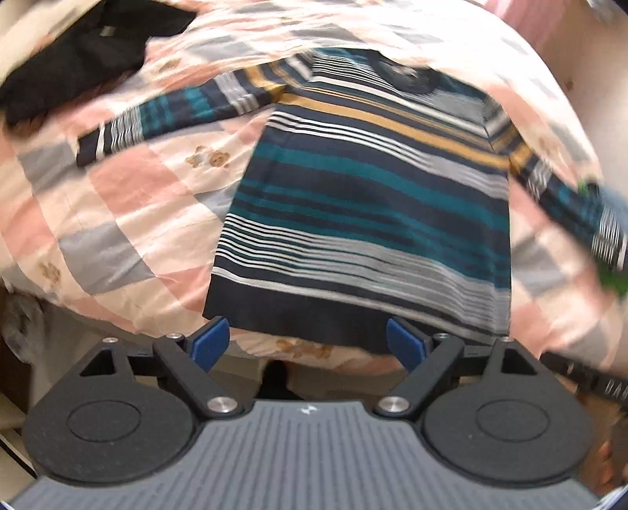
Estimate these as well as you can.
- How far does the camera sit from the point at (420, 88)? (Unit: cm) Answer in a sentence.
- The point at (420, 88) sits about 54.3 cm away.
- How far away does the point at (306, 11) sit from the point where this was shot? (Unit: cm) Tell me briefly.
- Somewhere near 66.7 cm.
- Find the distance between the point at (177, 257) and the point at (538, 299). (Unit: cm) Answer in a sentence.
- I'd say 57.0 cm.
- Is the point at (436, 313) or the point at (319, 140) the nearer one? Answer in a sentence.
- It's the point at (436, 313).
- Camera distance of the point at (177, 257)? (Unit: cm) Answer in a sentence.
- The camera is 37.8 cm from the point at (177, 257).
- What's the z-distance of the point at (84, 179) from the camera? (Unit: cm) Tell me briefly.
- Approximately 41.0 cm.
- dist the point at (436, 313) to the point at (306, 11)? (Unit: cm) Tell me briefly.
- About 88.6 cm apart.
